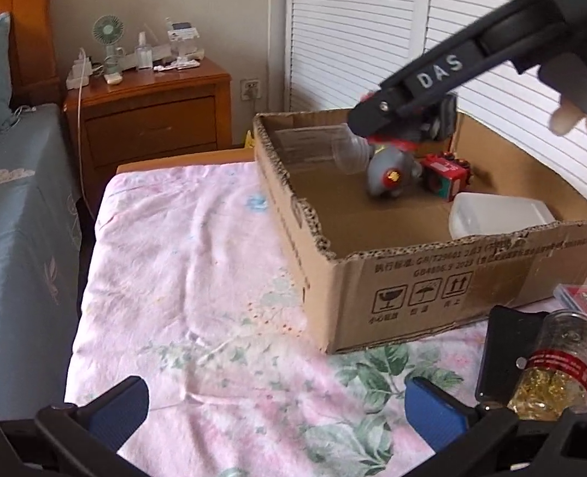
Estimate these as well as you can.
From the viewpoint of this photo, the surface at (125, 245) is 0.33 meters away.
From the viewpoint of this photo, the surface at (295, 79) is 1.47 meters away.
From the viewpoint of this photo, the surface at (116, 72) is 1.10 meters away.
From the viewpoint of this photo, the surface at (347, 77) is 1.15 meters away.
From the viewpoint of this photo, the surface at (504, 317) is 0.24 meters away.
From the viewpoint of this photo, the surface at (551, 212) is 0.32 meters away.
